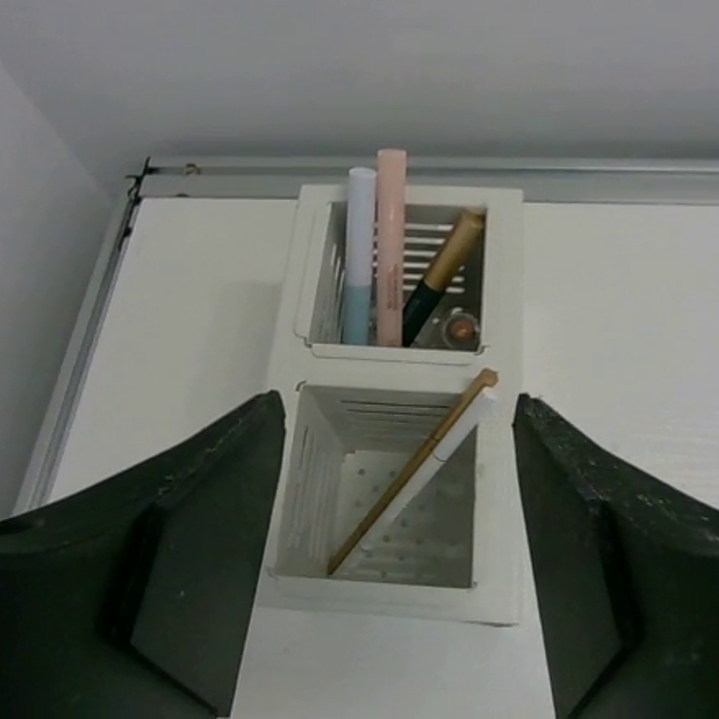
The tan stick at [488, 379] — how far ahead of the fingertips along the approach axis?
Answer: Around 64 millimetres to go.
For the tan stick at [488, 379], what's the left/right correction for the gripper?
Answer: Roughly 31 millimetres to the right for the tan stick at [488, 379].
